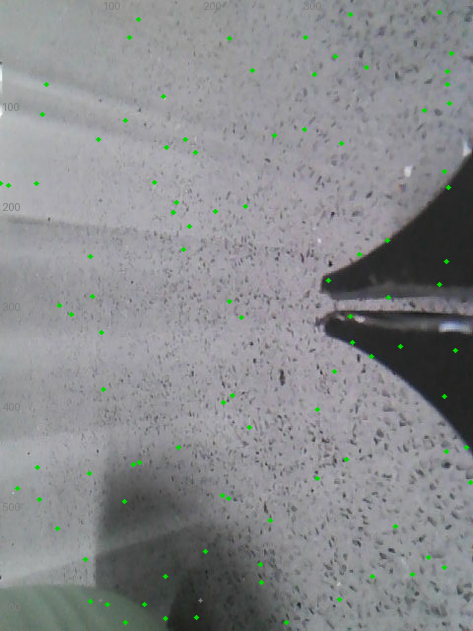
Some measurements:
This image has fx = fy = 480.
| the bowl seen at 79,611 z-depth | 7.7 in. |
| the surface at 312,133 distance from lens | 7.1 in. |
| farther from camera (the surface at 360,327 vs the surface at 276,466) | The surface at 276,466. |
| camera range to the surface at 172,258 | 10.3 in. |
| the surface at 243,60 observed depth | 8.4 in. |
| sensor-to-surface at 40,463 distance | 17.7 in. |
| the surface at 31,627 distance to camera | 7.0 in. |
